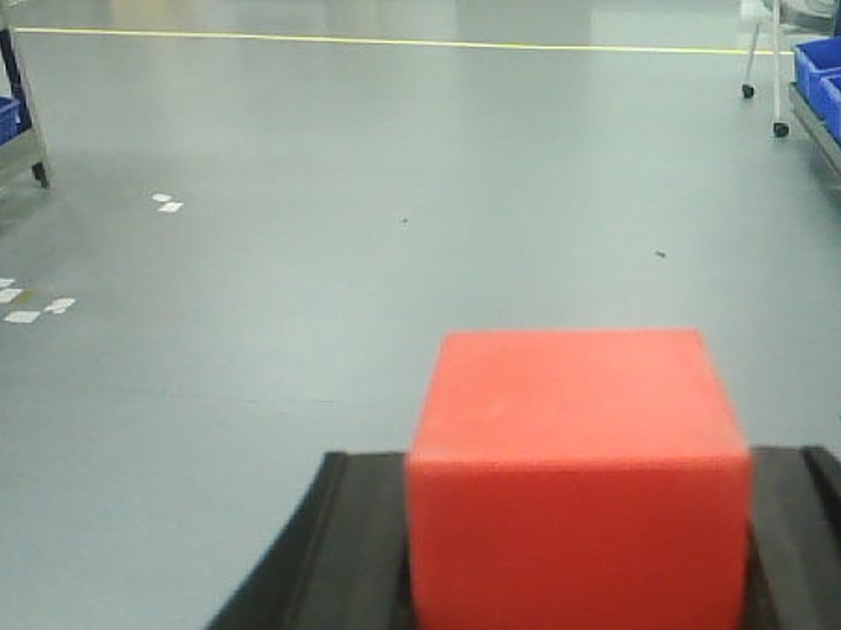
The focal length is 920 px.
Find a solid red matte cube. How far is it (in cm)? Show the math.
Location: (579, 461)
Edge pixels: (412, 535), (745, 530)
Size in pixels = √((745 - 412)² + (535 - 530)²) = 333 px
True size ≈ 3.3 cm
Distance = focal length · true size / size in pixels = 920 · 3.3 / 333 = 9.1 cm
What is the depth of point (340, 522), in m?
0.100
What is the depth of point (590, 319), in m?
2.114
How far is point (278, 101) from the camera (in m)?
3.562
